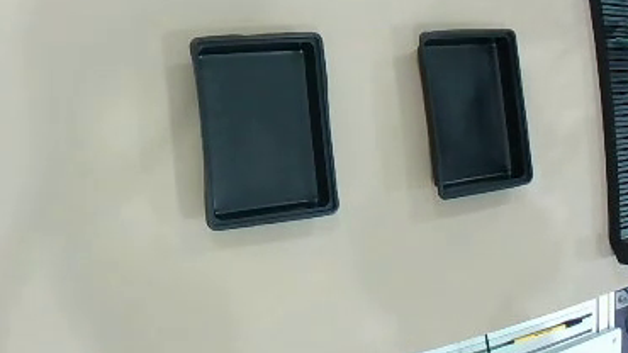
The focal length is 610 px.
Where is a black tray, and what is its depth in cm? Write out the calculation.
Location: (262, 100)
Opposite edges: (256, 36), (273, 222)
Apparent span = sqrt((273 - 256)^2 + (222 - 36)^2) = 187 px
Actual span: about 18.9 cm
Distance from the camera = focal length * actual span / apparent span = 610 * 18.9 / 187 = 61.7 cm
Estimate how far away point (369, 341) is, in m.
0.683
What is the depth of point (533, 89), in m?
0.738
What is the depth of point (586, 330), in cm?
95.5
